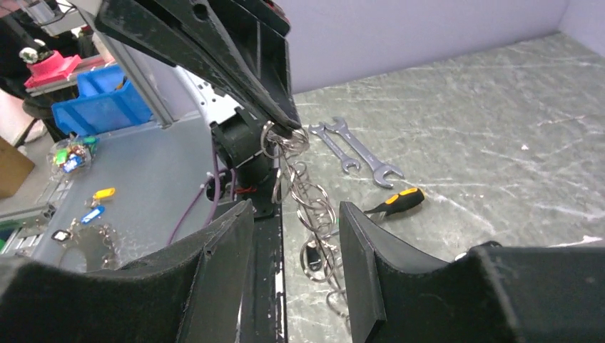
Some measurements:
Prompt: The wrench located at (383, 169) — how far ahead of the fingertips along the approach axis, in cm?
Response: 27.6 cm

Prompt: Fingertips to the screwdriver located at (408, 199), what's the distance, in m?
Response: 0.365 m

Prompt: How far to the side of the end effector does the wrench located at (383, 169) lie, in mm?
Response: 139 mm to the right

